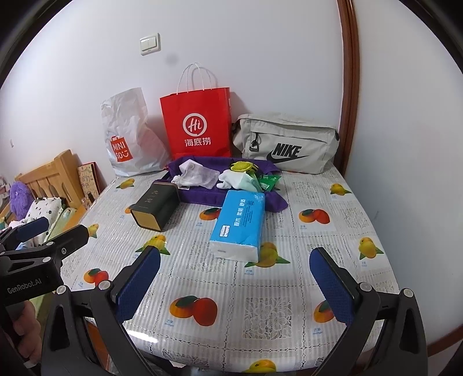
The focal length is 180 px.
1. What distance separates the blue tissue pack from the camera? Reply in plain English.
Somewhere near 0.311 metres.
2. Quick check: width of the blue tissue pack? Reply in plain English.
I'd say 0.089 metres.
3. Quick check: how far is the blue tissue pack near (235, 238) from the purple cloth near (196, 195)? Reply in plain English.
My estimate is 0.200 metres.
